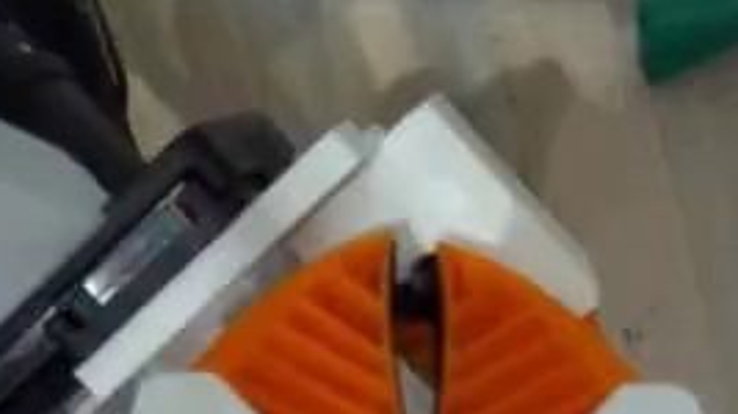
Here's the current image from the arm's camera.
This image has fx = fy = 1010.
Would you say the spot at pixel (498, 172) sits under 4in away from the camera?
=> no
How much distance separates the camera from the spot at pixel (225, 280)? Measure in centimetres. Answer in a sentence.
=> The spot at pixel (225, 280) has a depth from the camera of 19.0cm.
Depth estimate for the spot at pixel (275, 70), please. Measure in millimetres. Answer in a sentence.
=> The depth of the spot at pixel (275, 70) is 385mm.
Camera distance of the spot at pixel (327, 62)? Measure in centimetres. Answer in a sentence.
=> The distance between the lens and the spot at pixel (327, 62) is 37.9cm.
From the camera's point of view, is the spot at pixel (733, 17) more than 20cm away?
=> yes
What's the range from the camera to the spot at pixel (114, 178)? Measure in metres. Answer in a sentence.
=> Seen from the camera, the spot at pixel (114, 178) lies at a depth of 0.212m.
